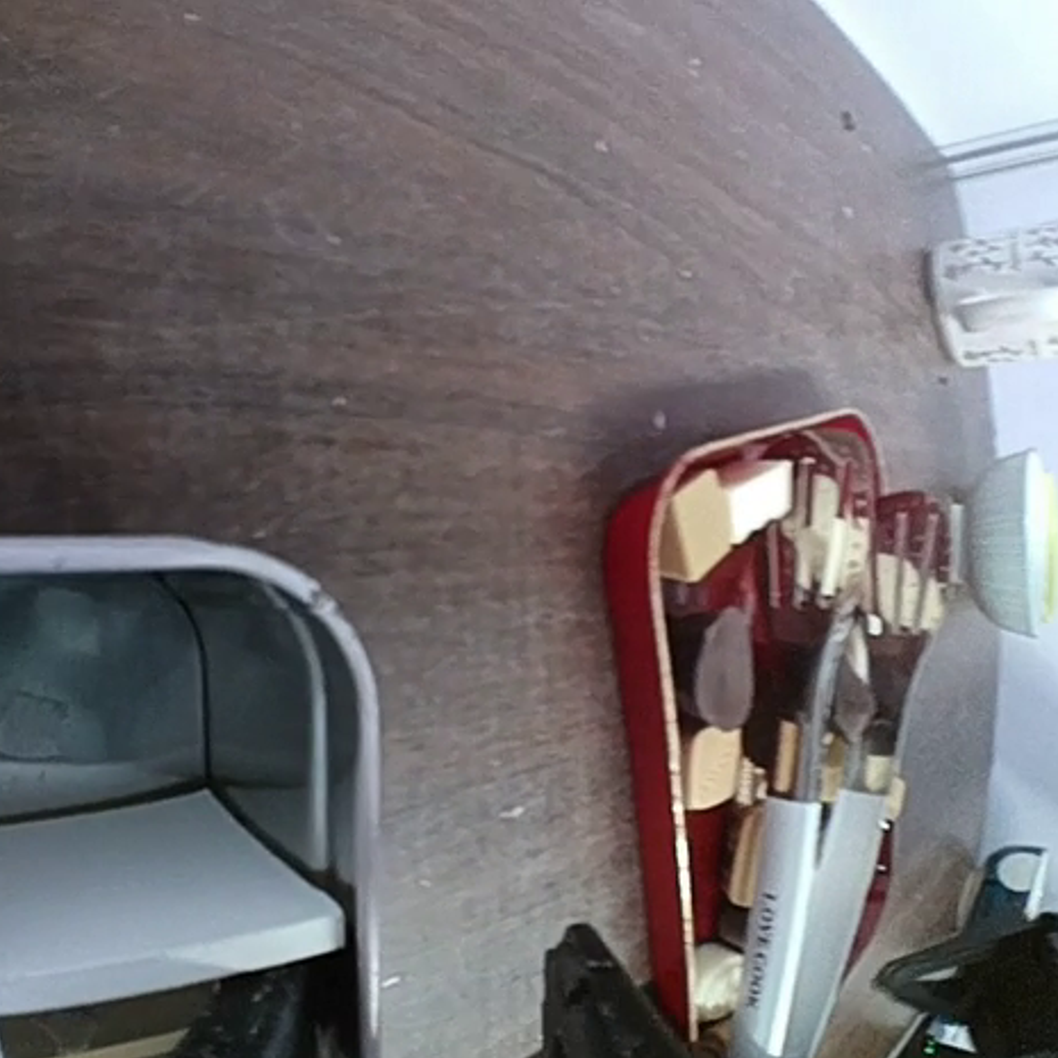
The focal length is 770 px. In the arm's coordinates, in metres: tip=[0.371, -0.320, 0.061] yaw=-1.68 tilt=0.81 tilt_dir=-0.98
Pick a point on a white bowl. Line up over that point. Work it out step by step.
White bowl: at (1011, 501)
Where the gripper would land: (258, 863)
Offset right in the picture ≈ 0.393 m
Offset up in the picture ≈ 0.104 m
Picture right, in the arm's axes = (cos(yaw), sin(yaw)) = (cos(-1.68), sin(-1.68)) = (-0.109, -0.994)
Picture up, in the arm's axes = (-sin(yaw), cos(yaw)) = (0.994, -0.109)
Move = offset right · picture right + offset up · picture up = 0.393 · (-0.109, -0.994) + 0.104 · (0.994, -0.109) = (0.061, -0.402) m
Target = tip + move = (0.371, -0.320) + (0.061, -0.402) = (0.432, -0.722) m
Distance to move = √(0.061² + (-0.402)²) = 0.407 m
Lined up to begin with (within 0.02 m)? 0.407 ≥ 0.02, so no
